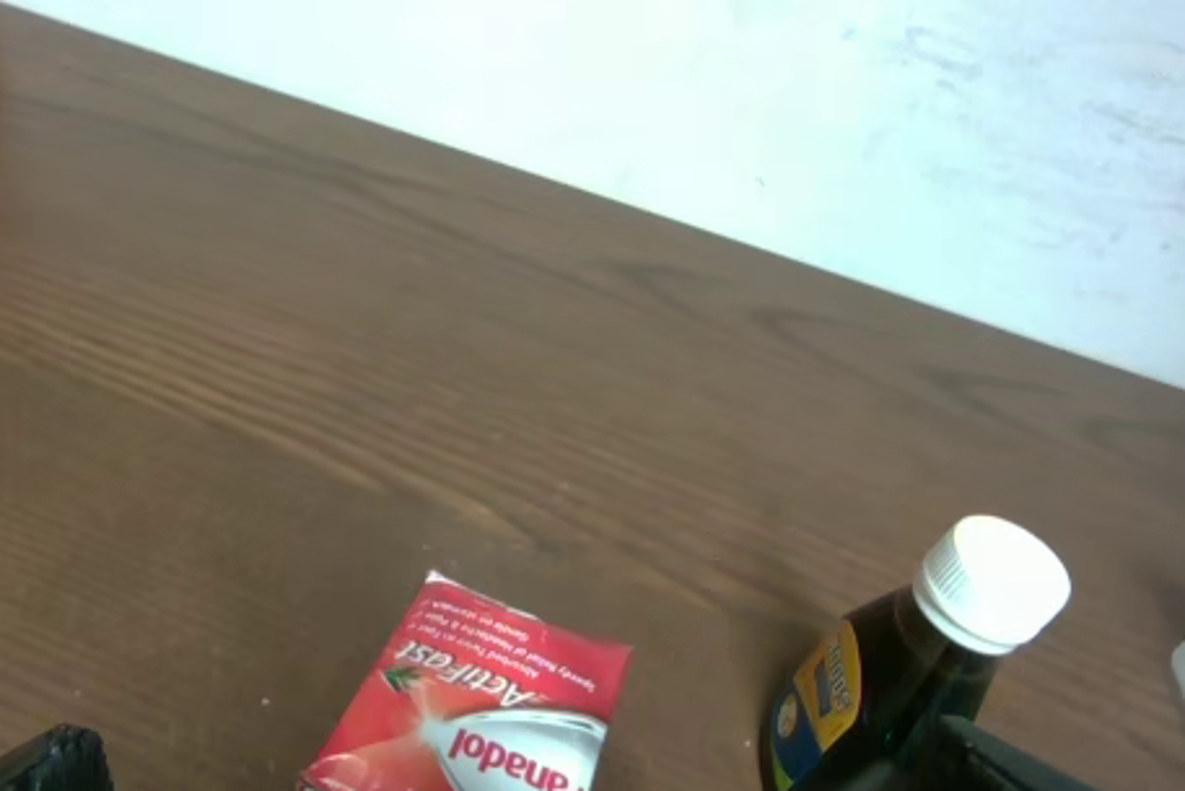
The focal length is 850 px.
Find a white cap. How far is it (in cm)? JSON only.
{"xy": [994, 587], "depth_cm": 20.3}
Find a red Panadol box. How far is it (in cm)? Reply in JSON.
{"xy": [447, 787], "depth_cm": 21.6}
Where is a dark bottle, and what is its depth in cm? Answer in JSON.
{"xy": [895, 672], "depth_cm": 22.3}
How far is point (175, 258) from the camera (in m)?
0.43
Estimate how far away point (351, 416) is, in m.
0.37
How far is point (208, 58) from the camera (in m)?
0.62
